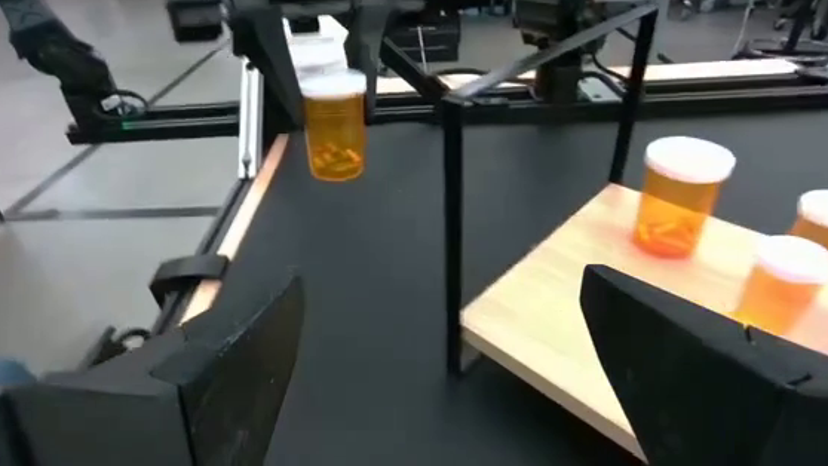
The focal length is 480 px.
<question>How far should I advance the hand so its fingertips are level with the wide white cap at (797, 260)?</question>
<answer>About 9.3 centimeters.</answer>
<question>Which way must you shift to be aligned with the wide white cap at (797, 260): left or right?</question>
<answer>Right.</answer>
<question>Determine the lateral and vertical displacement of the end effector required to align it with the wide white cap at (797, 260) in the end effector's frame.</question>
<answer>Right by 16.7 centimeters, down by 4.3 centimeters.</answer>
